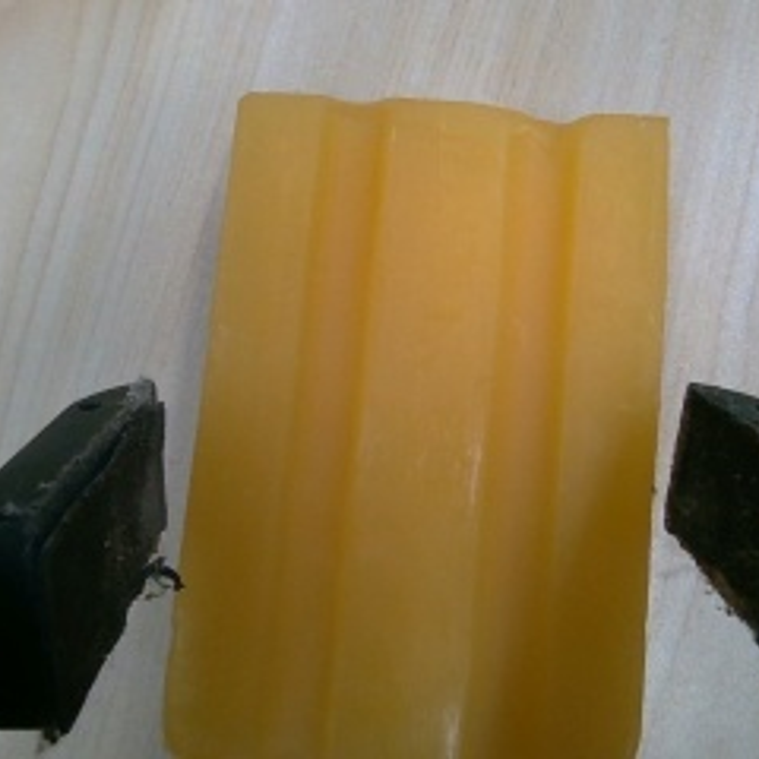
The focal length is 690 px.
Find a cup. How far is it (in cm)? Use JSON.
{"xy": [422, 428], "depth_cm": 10.5}
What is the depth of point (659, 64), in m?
0.141
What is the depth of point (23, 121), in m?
0.148
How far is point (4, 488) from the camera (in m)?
0.068
